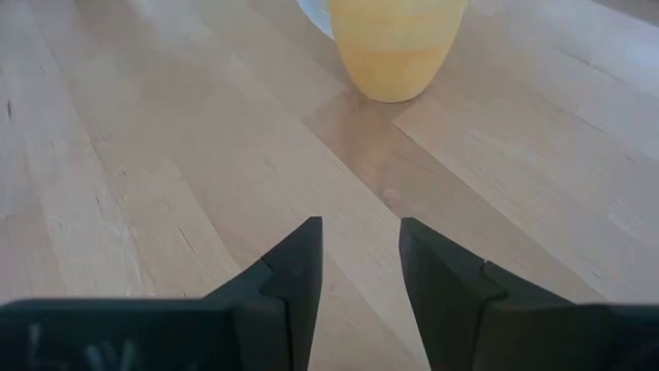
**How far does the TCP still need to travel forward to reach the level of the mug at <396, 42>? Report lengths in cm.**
11.3cm

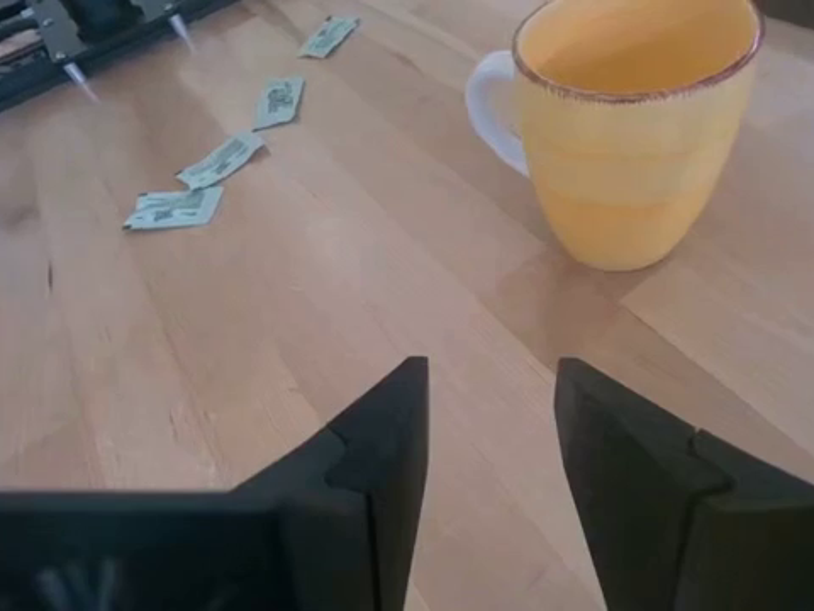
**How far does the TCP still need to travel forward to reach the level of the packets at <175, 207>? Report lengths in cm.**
26.5cm

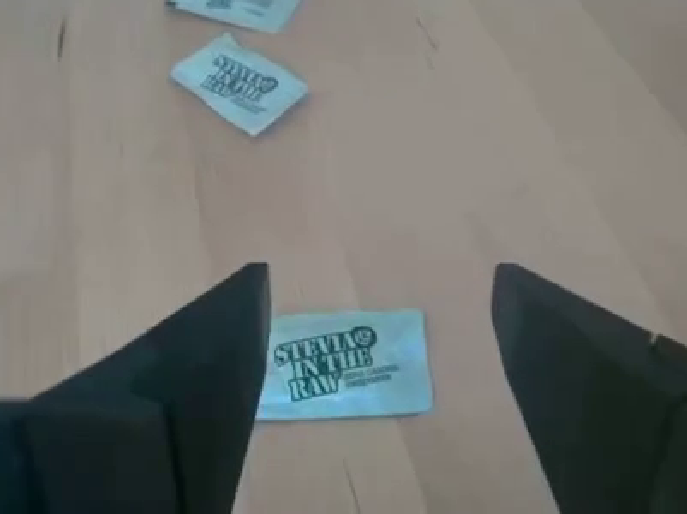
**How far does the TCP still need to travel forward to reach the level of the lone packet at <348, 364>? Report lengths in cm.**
5.1cm

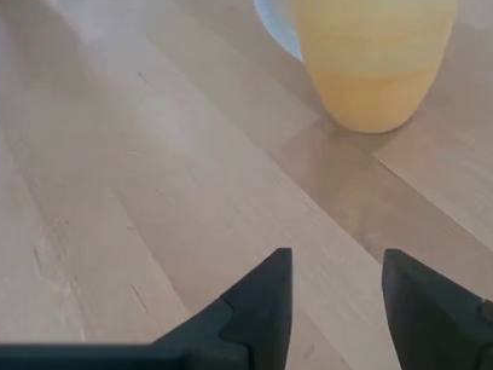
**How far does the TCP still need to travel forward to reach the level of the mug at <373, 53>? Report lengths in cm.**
10.9cm

